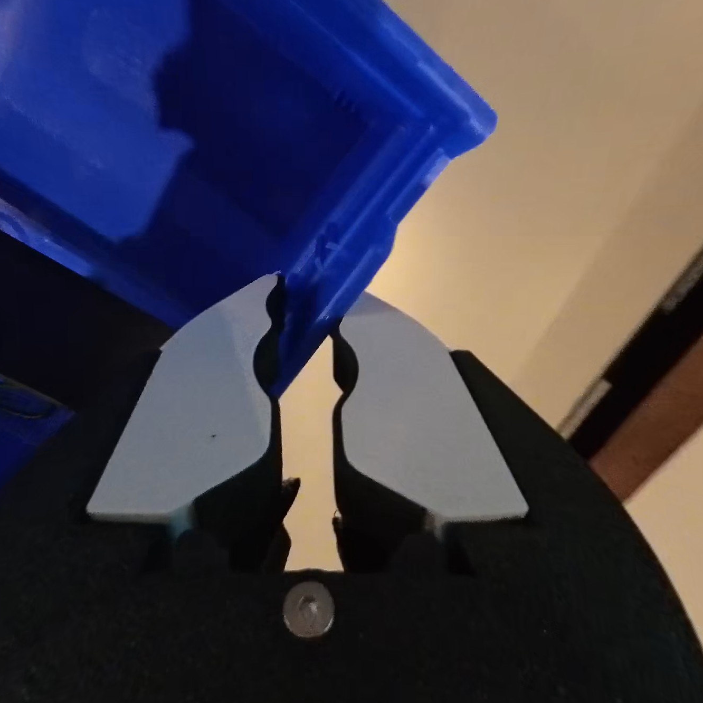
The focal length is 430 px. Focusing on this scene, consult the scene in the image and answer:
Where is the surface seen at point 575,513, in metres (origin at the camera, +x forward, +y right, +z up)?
(0.068, 0.032, -0.023)

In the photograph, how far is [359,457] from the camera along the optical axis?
0.073 metres

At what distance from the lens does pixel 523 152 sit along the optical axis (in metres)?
0.207

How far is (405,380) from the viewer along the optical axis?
8.9 centimetres

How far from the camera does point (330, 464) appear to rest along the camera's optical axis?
11.74 inches

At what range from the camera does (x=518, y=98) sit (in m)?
0.194

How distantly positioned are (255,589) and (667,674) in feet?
0.152

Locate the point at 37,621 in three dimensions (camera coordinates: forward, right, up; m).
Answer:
(0.050, -0.037, -0.032)

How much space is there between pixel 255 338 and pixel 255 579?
2.13 inches

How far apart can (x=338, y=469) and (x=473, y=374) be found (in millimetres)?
36

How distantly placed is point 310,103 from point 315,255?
78mm

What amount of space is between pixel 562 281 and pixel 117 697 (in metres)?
0.258

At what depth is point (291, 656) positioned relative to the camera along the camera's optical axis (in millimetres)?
47

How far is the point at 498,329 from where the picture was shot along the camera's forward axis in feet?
0.852

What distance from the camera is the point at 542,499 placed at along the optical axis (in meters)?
0.070

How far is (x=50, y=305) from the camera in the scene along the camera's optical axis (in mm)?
156

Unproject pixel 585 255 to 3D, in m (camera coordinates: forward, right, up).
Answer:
(0.240, 0.124, 0.054)
